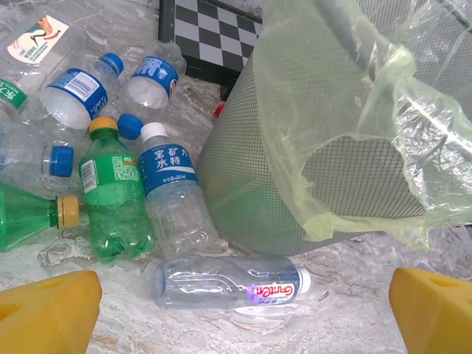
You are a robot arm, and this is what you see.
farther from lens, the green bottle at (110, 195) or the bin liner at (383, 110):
green bottle
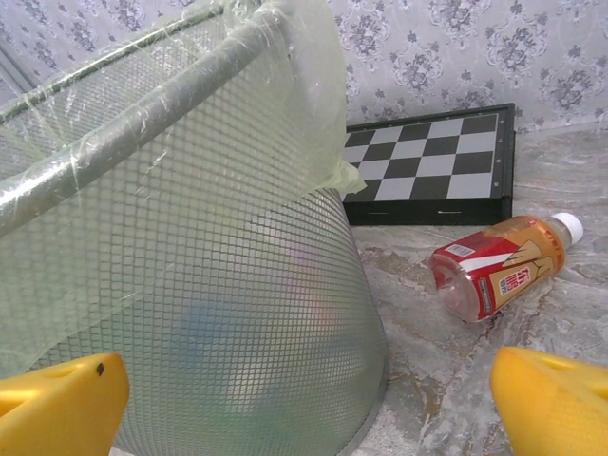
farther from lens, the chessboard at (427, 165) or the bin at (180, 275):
chessboard
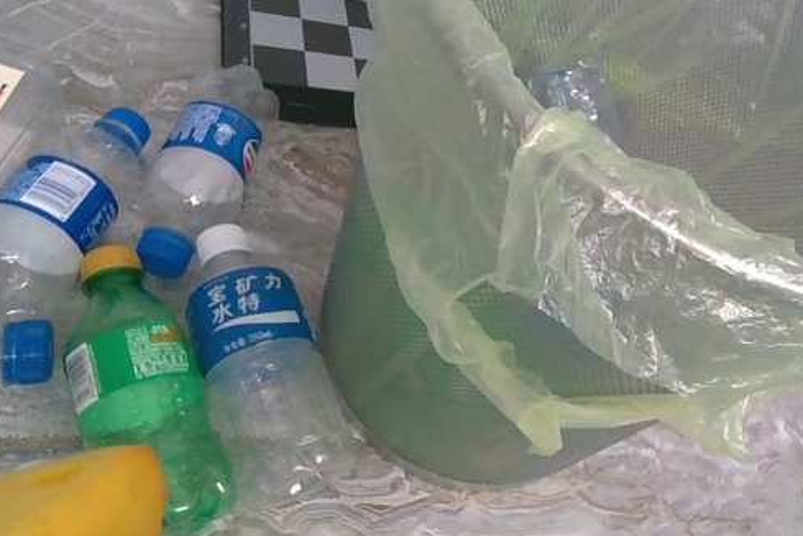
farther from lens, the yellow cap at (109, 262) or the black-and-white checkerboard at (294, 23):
black-and-white checkerboard
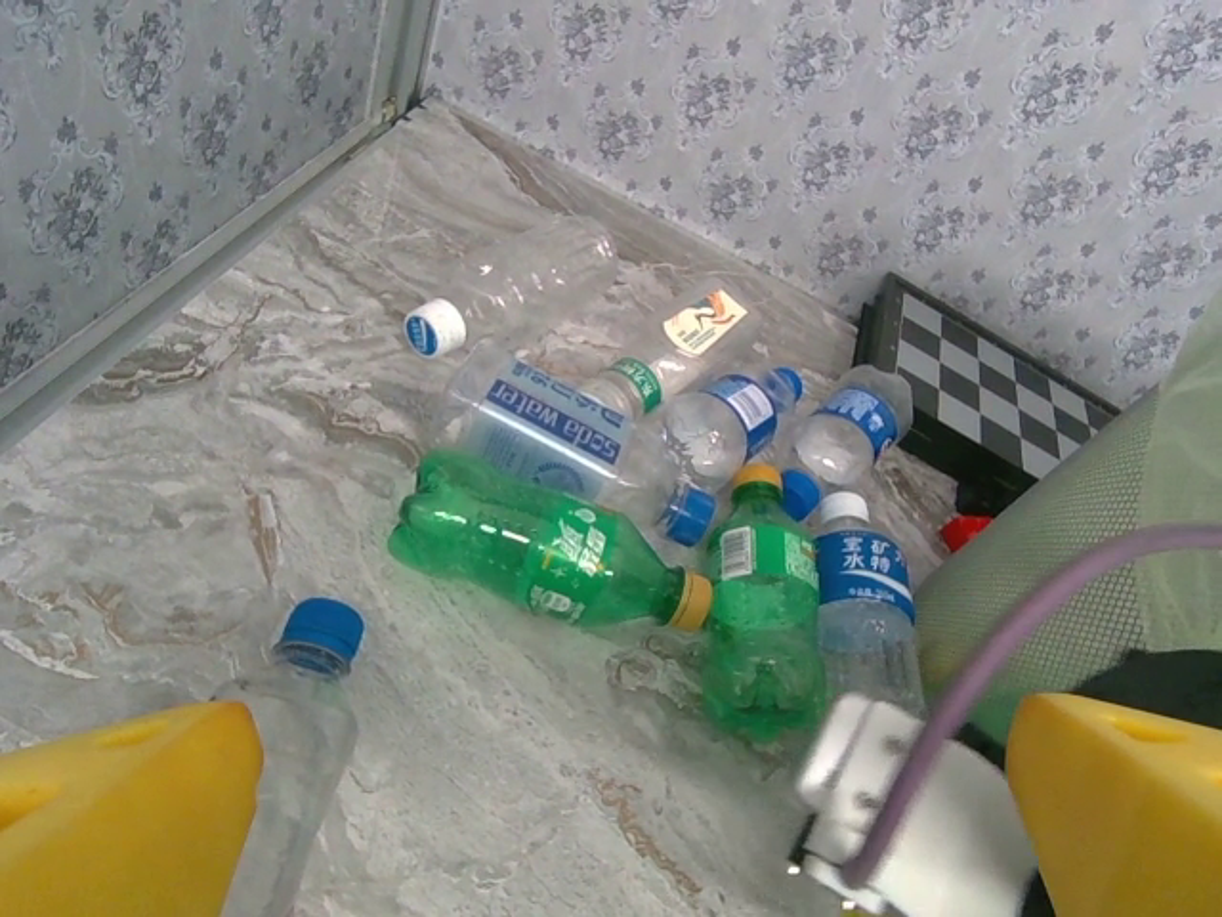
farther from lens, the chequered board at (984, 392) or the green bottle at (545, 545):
chequered board
